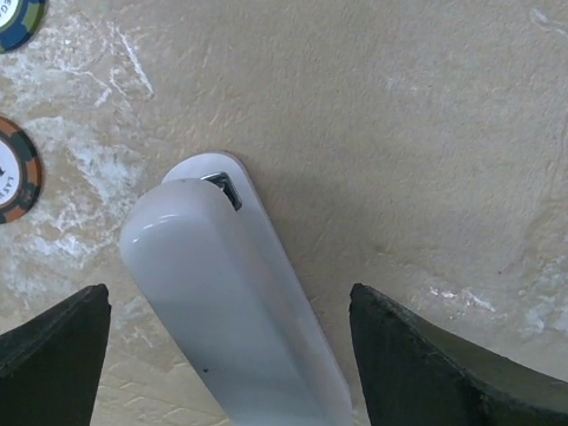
Q: Along the viewing direction, how far away is the point at (x=263, y=233)?
A. 0.102 m
B. 0.168 m
C. 0.276 m
A: B
Q: What is the depth separation between the point at (x=410, y=398) and the point at (x=175, y=41), the farther of the two?
A. 0.103 m
B. 0.058 m
A: B
Q: Could you work out the distance between the point at (x=183, y=240) and the point at (x=263, y=233)?
A. 0.053 m
B. 0.034 m
A: A
Q: Could you estimate how far the point at (x=546, y=72) is from the camera?
A. 0.082 m
B. 0.023 m
C. 0.156 m
D. 0.043 m
A: C
Q: Could you estimate how far the point at (x=435, y=151) is from the camera?
A. 0.035 m
B. 0.098 m
C. 0.163 m
D. 0.058 m
A: C
Q: What is the depth value of the point at (x=11, y=44)?
A. 0.352 m
B. 0.161 m
A: B
Q: Give me the range from the camera to the point at (x=183, y=240).
A. 0.246 m
B. 0.117 m
A: B
Q: Kindly provide the distance between the point at (x=175, y=41) and the point at (x=410, y=398).
A. 0.214 m
B. 0.122 m
A: B
